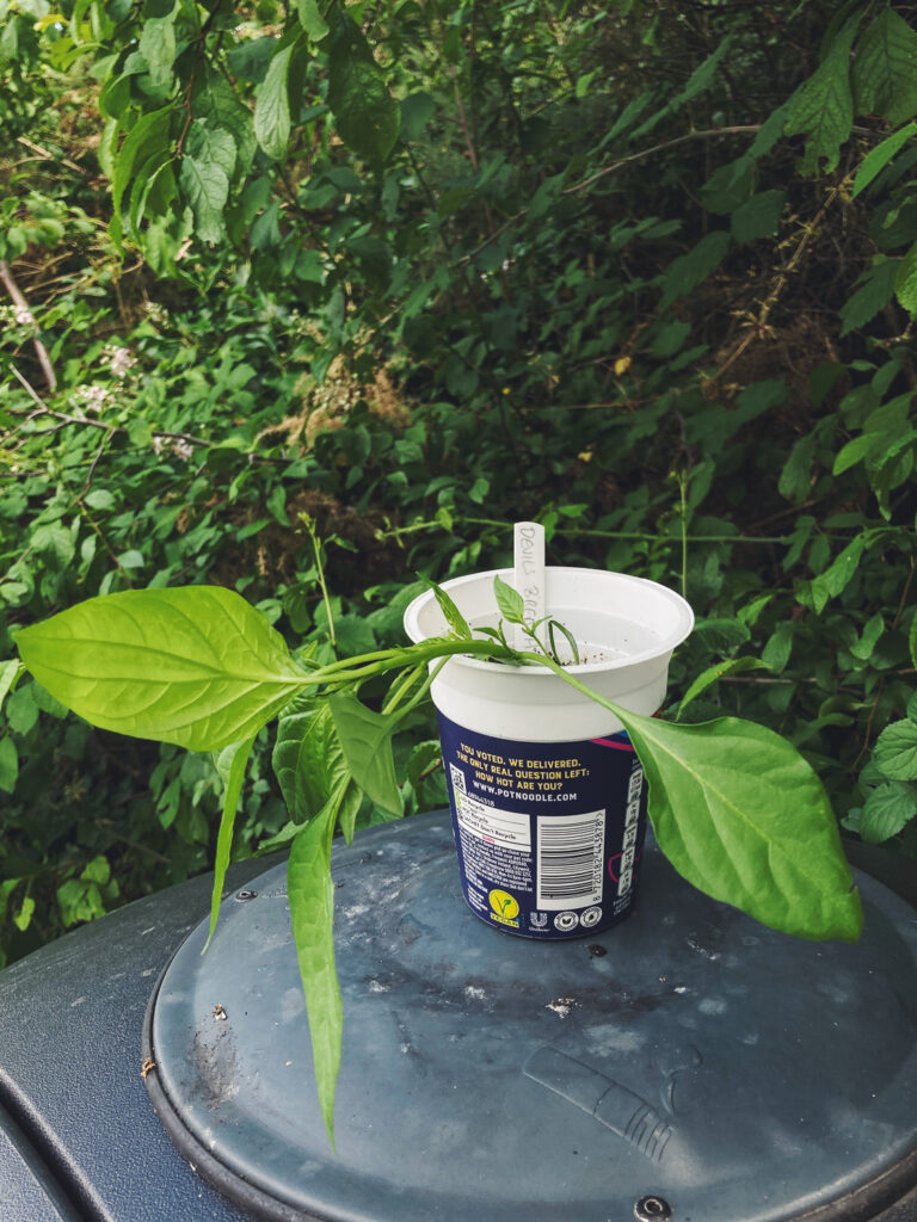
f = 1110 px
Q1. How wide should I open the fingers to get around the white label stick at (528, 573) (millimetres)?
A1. 11 mm.

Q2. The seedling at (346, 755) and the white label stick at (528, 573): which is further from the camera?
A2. The white label stick.

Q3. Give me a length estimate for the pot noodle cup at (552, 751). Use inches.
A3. 5.1 in.

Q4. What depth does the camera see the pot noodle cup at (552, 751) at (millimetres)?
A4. 374 mm.

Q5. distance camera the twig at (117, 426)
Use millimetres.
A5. 923 mm.

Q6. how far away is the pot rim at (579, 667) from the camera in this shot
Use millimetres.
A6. 358 mm.

